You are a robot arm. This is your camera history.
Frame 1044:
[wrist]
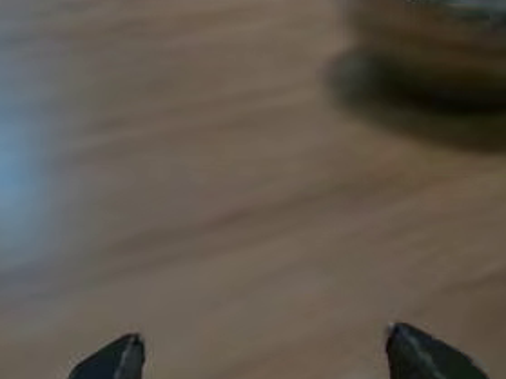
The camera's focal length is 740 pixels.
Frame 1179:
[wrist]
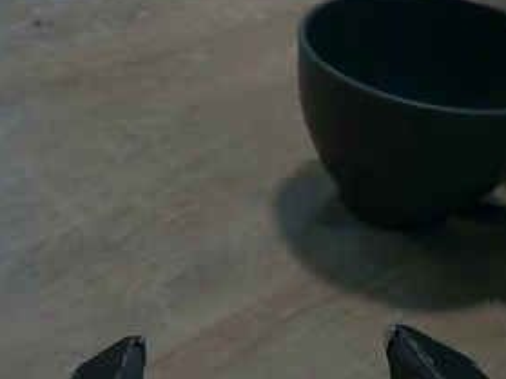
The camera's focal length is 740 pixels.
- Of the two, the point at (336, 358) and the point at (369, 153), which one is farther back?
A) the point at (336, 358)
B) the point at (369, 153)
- B
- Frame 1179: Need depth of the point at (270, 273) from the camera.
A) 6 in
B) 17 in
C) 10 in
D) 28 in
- C
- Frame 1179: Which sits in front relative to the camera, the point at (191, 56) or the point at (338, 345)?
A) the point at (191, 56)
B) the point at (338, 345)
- B
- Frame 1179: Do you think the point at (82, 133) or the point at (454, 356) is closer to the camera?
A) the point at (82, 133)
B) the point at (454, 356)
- B
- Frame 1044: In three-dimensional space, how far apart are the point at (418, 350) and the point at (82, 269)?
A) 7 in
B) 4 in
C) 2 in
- A
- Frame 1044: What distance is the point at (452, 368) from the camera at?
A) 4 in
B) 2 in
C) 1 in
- A
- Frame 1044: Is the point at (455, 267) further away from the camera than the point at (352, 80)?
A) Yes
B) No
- B
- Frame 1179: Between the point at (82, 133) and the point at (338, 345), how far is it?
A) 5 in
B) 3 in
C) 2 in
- A
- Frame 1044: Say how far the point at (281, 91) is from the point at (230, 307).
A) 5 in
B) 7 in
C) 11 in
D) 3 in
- B
